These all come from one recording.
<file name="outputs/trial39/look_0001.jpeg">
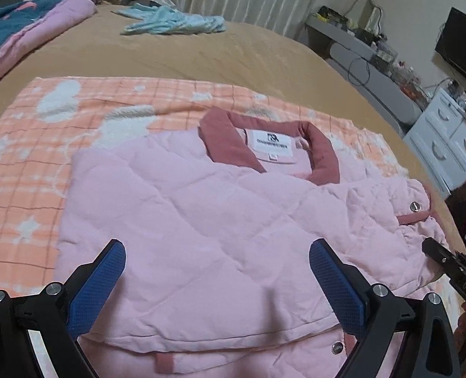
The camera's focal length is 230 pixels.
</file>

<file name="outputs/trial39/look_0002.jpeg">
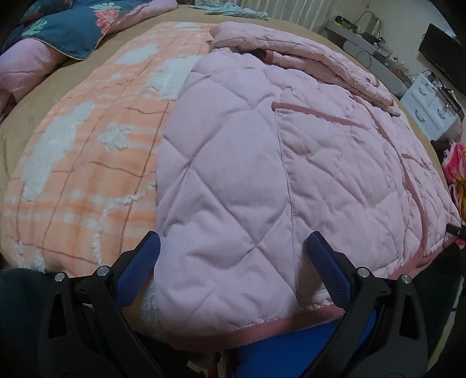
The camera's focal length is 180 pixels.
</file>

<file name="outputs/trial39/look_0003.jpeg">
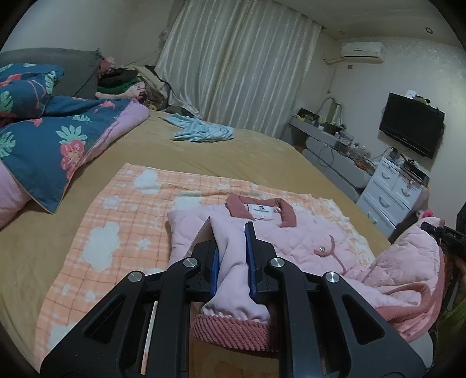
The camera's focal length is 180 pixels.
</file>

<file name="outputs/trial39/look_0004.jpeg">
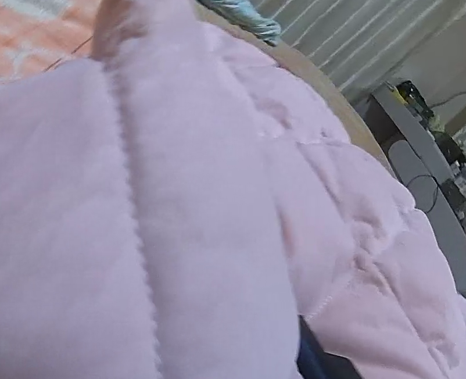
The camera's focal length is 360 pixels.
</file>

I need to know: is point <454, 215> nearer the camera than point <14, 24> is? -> no
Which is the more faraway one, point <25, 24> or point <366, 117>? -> Of the pair point <25, 24> and point <366, 117>, the one farther out is point <366, 117>.
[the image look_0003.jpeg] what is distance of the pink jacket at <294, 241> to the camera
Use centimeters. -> The range from the camera to the pink jacket at <294, 241> is 41.6 cm.
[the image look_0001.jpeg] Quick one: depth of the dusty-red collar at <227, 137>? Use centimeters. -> Along the camera's viewing axis, the dusty-red collar at <227, 137> is 31.1 cm out.
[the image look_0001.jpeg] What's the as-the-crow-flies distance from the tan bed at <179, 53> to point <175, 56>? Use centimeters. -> distance from the tan bed at <179, 53> to point <175, 56> is roughly 3.9 cm
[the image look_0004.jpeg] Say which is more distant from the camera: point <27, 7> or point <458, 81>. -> Ranking point <27, 7> and point <458, 81> by depth, the farther comes out as point <458, 81>.
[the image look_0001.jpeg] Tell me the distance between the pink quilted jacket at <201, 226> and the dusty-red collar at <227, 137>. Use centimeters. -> The real-world distance between the pink quilted jacket at <201, 226> and the dusty-red collar at <227, 137> is approximately 16.6 cm.
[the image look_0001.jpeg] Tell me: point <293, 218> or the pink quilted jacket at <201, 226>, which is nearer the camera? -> Between point <293, 218> and the pink quilted jacket at <201, 226>, the lens is nearest to the pink quilted jacket at <201, 226>.
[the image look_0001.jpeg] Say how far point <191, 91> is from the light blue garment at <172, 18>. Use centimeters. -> The distance separating point <191, 91> and the light blue garment at <172, 18> is roughly 60.7 cm.
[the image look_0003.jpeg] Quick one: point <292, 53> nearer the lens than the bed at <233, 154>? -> no
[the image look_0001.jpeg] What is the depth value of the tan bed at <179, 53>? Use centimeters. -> The camera sees the tan bed at <179, 53> at a depth of 56.7 cm.
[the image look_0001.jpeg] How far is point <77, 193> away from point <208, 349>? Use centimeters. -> Going straight from point <77, 193> to point <208, 349> covers 16.9 cm.
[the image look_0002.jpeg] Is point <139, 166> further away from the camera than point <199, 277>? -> yes
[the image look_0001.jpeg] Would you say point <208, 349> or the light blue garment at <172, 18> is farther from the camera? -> Checking point <208, 349> against the light blue garment at <172, 18>, the farther from the camera turns out to be the light blue garment at <172, 18>.
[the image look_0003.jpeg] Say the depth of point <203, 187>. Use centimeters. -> The distance between the lens and point <203, 187> is 64.4 cm.
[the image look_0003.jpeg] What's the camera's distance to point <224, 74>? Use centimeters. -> Relative to the camera, point <224, 74> sits at a depth of 227.4 cm.
